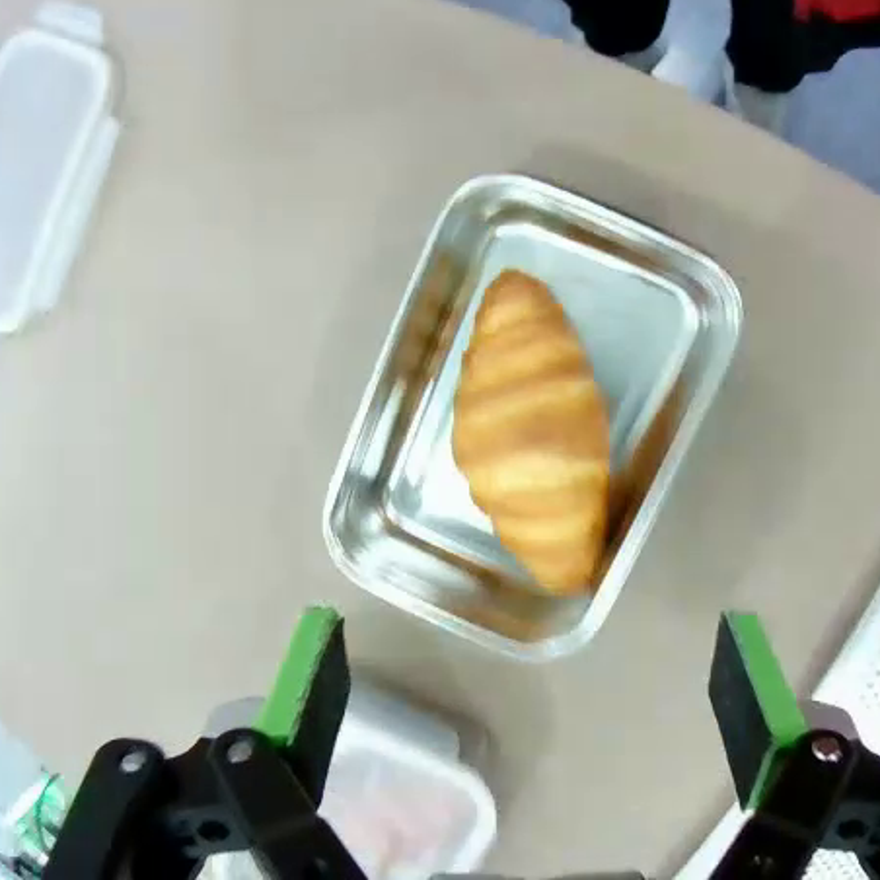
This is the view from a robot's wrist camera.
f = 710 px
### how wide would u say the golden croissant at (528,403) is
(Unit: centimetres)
6.6

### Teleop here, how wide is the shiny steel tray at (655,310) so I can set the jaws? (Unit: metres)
0.127

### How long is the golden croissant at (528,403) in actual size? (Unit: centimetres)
13.1

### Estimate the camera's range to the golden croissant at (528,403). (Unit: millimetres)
288

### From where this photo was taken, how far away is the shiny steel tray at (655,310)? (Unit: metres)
0.316

